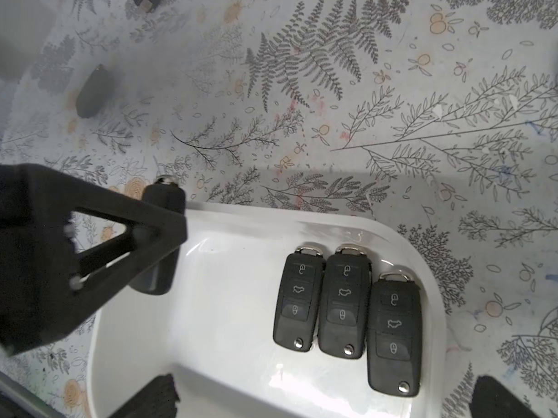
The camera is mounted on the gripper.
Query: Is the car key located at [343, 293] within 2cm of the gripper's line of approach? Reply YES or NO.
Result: NO
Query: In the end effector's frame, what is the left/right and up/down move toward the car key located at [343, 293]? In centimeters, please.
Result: The gripper should go 1.3cm right and 4.6cm down.
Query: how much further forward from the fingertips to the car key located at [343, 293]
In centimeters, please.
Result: It's 10.1cm.
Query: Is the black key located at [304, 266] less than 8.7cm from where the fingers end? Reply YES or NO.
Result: NO
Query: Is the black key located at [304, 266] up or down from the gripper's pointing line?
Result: Shift down.
